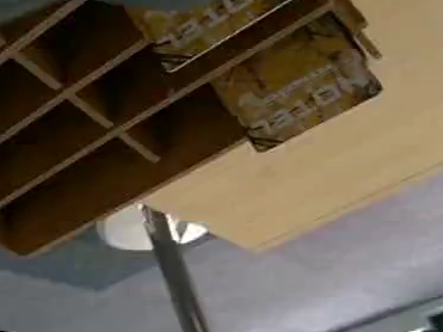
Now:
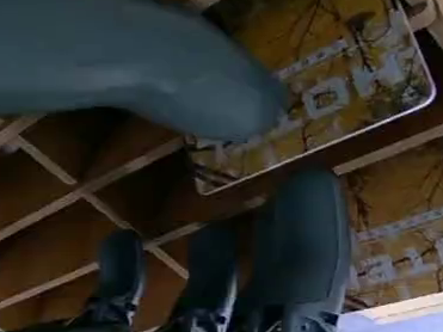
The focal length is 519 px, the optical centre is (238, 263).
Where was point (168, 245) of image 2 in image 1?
[133, 129]
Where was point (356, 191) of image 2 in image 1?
[253, 74]
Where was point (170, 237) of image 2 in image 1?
[136, 120]
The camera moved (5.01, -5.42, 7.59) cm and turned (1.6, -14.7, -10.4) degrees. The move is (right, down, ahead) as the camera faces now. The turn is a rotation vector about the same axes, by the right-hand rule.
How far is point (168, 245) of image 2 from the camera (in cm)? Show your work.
Same point in image 1: (133, 129)
Lens distortion: small
Corrected for the turn = (133, 129) rotated by (-1.6, 14.7, 10.4) degrees = (291, 141)
Parallax in x = 291 - 168 = 123 px
Pixels from centre = 291 - 238 = 53 px
Depth = (focal length * move right - pixels from centre * move ahead) / parallax = (519 * 5.01 - 53 * 7.59) / 123 = (2600.19 - 402.27) / 123 = 2197.92 / 123 = 17.9 cm
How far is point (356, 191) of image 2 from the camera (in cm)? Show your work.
Same point in image 1: (253, 74)
Lens distortion: small
Corrected for the turn = (253, 74) rotated by (-1.6, 14.7, 10.4) degrees = (424, 100)
Parallax in y = 100 - 191 = -91 px
Pixels from centre = 100 - 263 = -163 px
Depth = (focal length * move down - pixels from centre * move ahead) / parallax = (519 * (-5.42) - (-163) * 7.59) / (-91) = (-2812.98 - (-1237.17)) / (-91) = -1575.81 / (-91) = 17.3 cm
